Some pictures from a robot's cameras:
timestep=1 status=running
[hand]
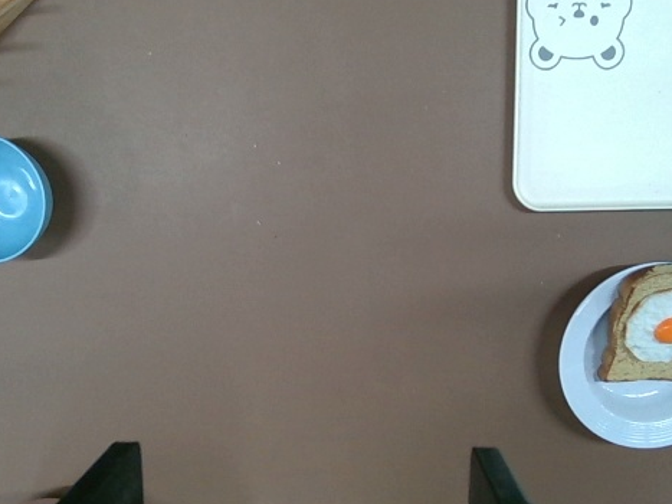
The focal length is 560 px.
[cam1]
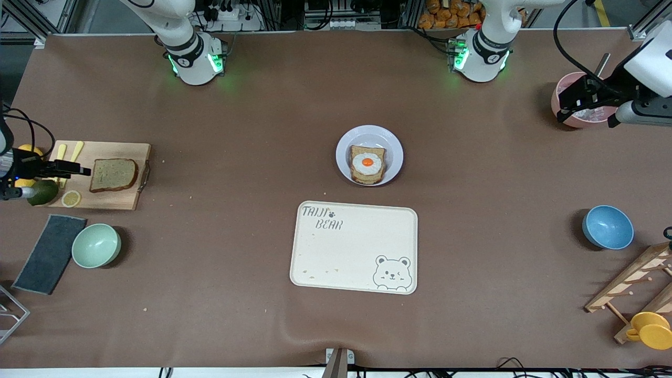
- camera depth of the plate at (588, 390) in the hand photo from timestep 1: 639 mm
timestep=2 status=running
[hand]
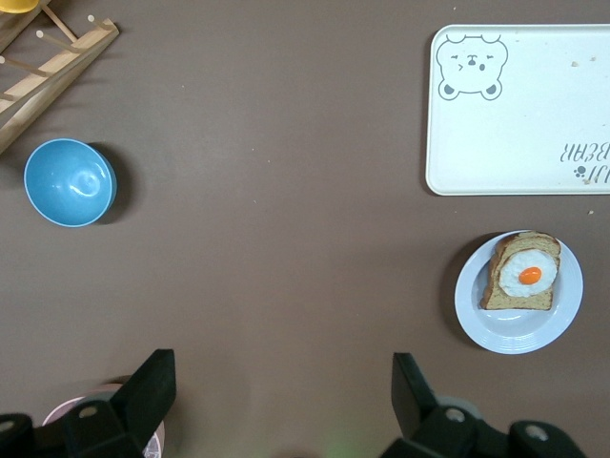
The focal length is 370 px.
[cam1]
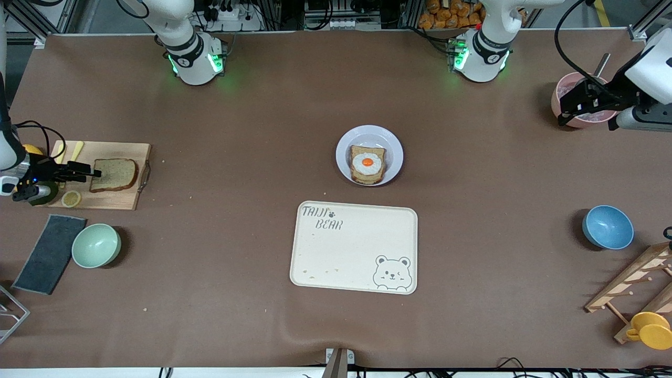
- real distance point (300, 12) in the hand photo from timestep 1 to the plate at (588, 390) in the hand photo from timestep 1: 536 mm
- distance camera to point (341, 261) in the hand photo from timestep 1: 641 mm
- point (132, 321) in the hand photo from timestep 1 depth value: 648 mm
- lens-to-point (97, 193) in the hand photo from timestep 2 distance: 605 mm
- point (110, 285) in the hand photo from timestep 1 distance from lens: 643 mm
